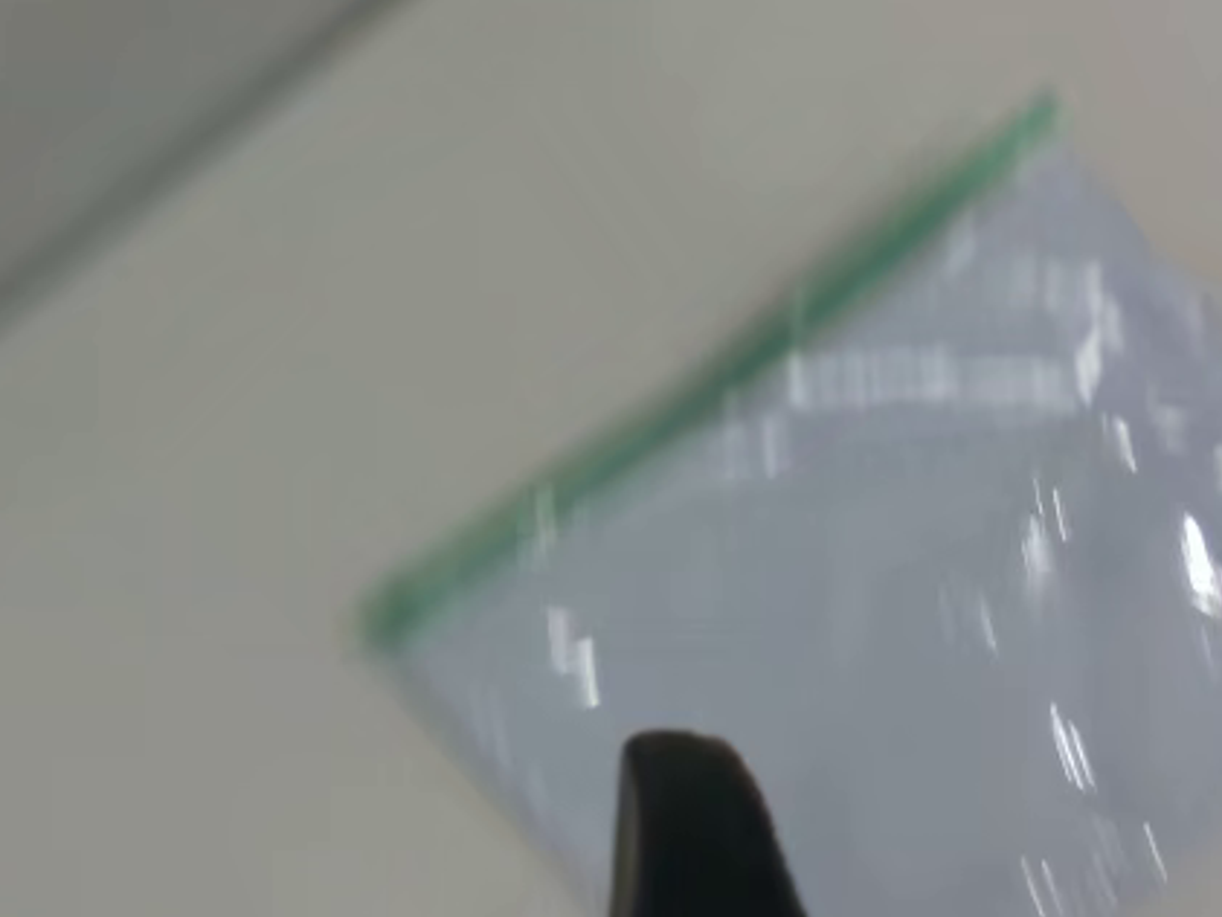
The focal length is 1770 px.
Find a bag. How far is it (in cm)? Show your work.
Position in the image: (912, 520)
Endpoints: (706, 367), (1147, 896)
Apparent size = sqrt((1147 - 706)^2 + (896 - 367)^2) = 689 px
Real size ≈ 22.0 cm
Distance = focal length * real size / apparent size = 1770 * 22.0 / 689 = 56.5 cm
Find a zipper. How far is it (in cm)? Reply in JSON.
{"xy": [709, 375], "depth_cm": 62.4}
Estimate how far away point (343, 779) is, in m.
0.606
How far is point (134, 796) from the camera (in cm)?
60.9
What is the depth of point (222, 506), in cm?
64.1
